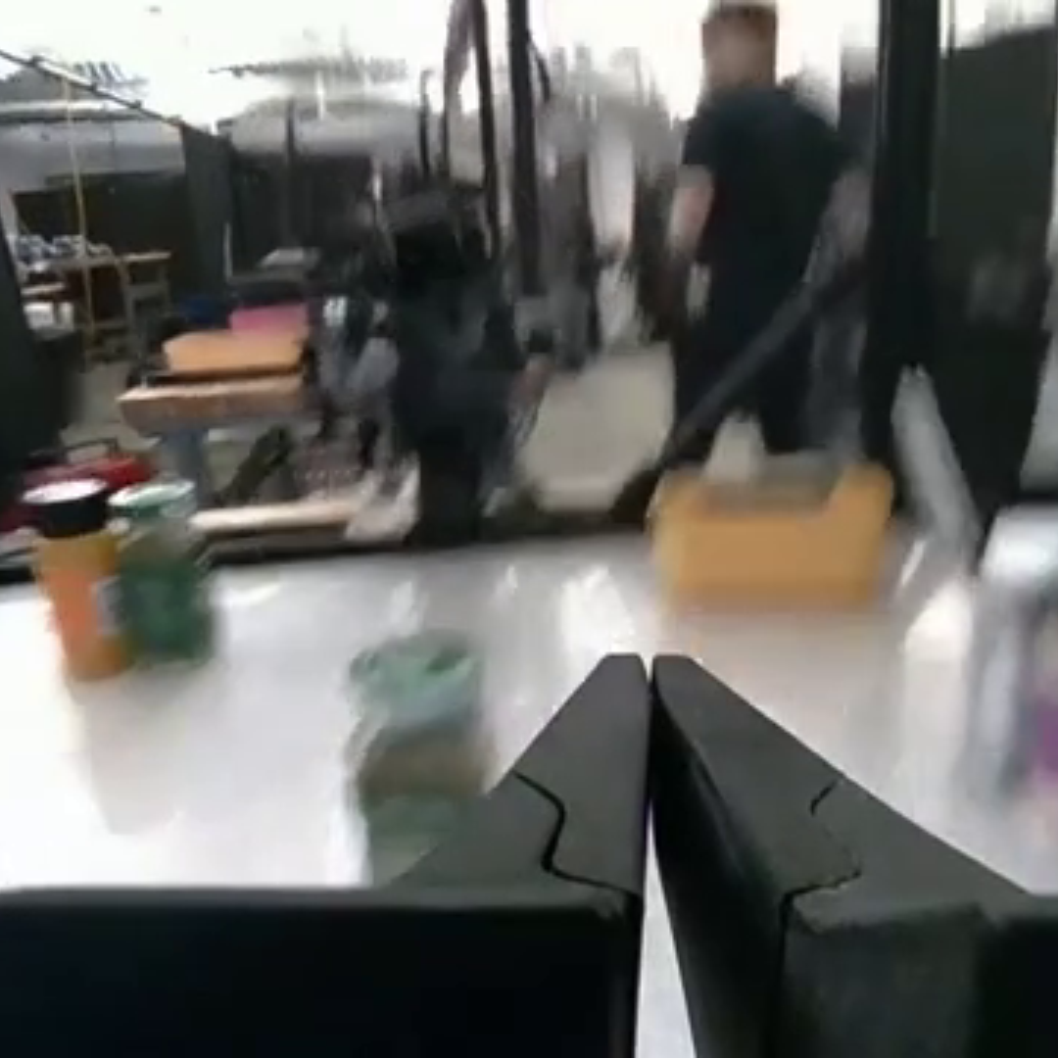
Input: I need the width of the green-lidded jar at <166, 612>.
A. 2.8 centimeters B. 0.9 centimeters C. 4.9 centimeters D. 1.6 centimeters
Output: C
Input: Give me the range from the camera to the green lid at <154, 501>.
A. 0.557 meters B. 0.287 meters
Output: A
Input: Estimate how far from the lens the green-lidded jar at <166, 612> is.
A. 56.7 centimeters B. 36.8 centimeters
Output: A
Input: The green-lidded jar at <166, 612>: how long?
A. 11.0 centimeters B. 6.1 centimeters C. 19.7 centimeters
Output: A
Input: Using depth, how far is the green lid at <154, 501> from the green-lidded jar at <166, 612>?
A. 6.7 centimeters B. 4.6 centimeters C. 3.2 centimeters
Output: A
